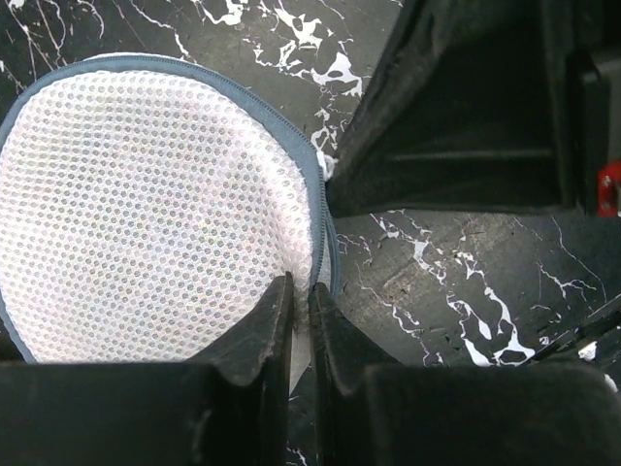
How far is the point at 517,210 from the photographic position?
124 millimetres

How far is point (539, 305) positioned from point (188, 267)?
0.809ft

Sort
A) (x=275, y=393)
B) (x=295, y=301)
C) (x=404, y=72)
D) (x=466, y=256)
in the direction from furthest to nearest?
1. (x=466, y=256)
2. (x=295, y=301)
3. (x=404, y=72)
4. (x=275, y=393)

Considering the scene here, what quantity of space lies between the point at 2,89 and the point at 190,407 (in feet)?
1.14

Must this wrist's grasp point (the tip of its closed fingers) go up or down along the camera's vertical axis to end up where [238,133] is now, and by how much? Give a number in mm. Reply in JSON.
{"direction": "up", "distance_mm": 55}

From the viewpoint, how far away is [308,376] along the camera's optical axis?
29.3 centimetres

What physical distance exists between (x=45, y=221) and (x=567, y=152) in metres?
0.18

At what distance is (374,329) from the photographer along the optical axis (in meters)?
0.29

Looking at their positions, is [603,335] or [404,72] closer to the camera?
[404,72]

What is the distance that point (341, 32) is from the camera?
28.6cm

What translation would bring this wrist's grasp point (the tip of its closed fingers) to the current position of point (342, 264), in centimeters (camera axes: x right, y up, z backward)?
(2.5, -0.2, -14.2)

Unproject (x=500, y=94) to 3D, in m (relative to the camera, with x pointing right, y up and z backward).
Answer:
(0.048, 0.035, -0.105)

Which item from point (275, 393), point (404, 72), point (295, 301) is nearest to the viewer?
point (275, 393)

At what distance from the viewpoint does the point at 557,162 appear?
0.340 ft

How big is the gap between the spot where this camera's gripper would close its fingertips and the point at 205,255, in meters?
0.04

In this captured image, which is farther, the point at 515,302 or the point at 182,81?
the point at 515,302

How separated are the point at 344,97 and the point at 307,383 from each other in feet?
0.66

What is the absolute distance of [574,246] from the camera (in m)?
0.29

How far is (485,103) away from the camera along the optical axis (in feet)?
0.36

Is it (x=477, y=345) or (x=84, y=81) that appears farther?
(x=477, y=345)

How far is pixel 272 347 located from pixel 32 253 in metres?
0.13

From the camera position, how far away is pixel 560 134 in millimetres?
97

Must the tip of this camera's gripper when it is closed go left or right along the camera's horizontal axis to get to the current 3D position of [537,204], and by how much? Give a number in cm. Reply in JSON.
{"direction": "right", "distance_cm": 6.8}

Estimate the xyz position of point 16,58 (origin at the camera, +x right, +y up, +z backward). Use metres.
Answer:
(-0.206, 0.122, -0.290)

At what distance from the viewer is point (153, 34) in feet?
0.94

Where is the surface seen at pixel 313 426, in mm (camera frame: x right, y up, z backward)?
(2, -137, -294)
